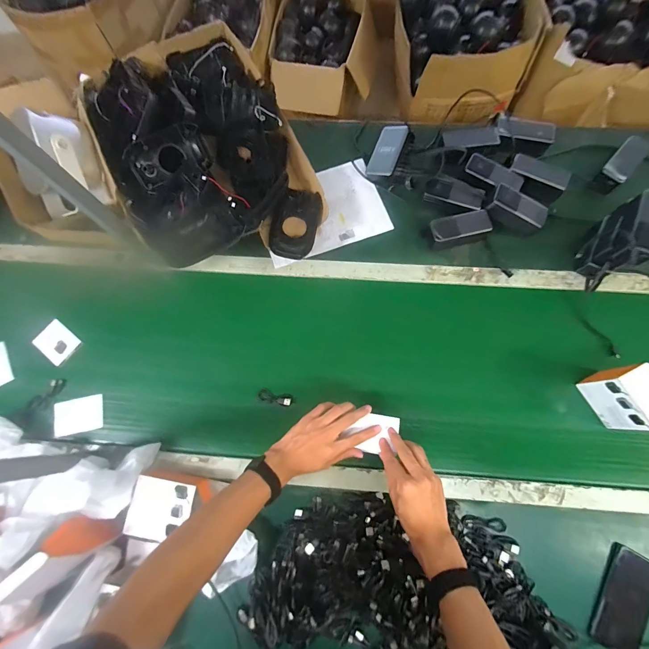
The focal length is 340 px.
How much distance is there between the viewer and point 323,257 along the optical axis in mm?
780

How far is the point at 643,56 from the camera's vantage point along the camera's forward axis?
125.2 cm

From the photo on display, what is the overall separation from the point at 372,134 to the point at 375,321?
48.0 cm

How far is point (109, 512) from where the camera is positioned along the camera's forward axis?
563mm

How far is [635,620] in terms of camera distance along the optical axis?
56.4 cm

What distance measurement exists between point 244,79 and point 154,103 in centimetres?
21.6

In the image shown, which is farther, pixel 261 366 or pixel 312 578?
pixel 261 366

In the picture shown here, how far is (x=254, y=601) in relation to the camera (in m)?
0.58

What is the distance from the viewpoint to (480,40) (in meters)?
1.30

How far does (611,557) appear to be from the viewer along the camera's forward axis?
0.60 metres

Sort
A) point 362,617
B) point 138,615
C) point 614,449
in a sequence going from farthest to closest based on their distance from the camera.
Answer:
point 614,449
point 362,617
point 138,615

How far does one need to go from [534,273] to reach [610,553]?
1.795 feet

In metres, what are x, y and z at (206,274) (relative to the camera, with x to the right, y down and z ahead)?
(-0.267, -0.113, 0.762)

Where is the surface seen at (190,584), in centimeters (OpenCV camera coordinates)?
(-15.0, 29.3, 38.0)

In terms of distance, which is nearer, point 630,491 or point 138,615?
point 138,615

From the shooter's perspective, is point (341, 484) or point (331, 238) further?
point (331, 238)

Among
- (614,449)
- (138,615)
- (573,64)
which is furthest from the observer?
(573,64)

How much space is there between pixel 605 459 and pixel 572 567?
21.1 centimetres

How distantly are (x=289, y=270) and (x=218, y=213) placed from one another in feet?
0.63

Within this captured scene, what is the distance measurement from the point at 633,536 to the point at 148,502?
0.87 m

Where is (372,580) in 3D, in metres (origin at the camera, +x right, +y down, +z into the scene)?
(0.080, 0.431, 0.568)

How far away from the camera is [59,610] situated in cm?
50.6

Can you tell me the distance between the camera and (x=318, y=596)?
23.34 inches
